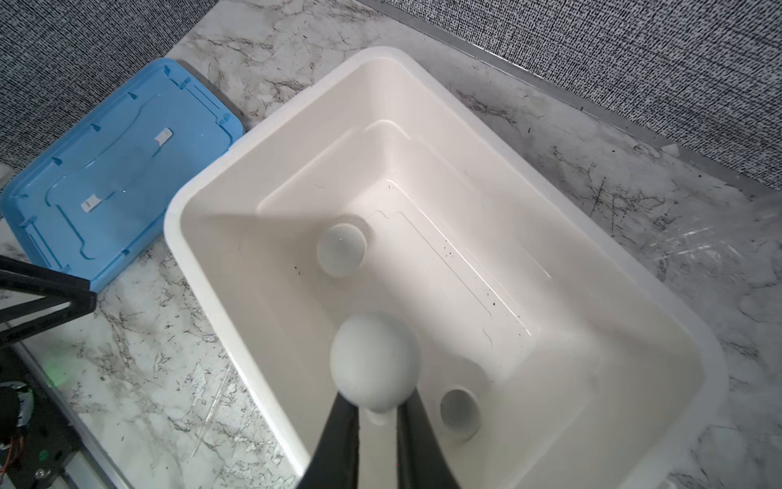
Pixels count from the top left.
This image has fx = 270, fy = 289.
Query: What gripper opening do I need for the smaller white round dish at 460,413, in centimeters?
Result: Around 3.9 cm.
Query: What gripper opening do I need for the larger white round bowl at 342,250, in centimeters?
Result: Around 6.7 cm.
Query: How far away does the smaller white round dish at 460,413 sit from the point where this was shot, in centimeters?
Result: Around 28.2 cm.
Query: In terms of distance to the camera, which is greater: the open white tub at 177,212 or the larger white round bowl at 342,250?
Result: The larger white round bowl.
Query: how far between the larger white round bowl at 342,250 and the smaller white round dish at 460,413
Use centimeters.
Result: Around 22.1 cm.
